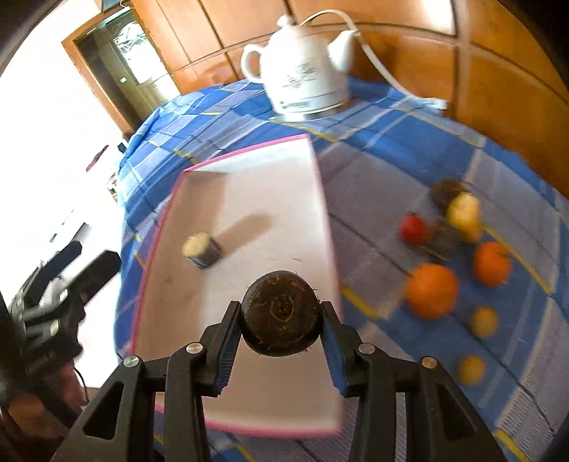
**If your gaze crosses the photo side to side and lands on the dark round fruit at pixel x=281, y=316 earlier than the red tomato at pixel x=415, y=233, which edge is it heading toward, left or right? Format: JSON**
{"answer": "right"}

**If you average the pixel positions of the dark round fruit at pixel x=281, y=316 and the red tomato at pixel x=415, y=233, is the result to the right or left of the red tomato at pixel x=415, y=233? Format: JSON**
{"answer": "left"}

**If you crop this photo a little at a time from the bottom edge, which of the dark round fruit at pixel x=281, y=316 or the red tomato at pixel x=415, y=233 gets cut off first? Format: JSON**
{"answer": "the dark round fruit"}

